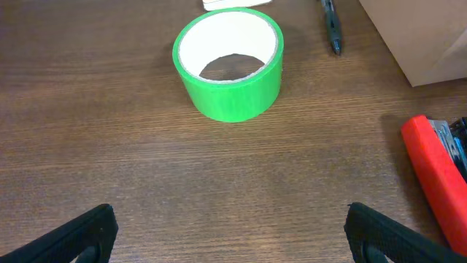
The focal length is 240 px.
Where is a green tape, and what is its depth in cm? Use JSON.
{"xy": [230, 101], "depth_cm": 18.3}
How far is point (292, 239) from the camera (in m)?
0.164
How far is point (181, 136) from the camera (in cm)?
21.1
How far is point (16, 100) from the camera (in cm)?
25.5
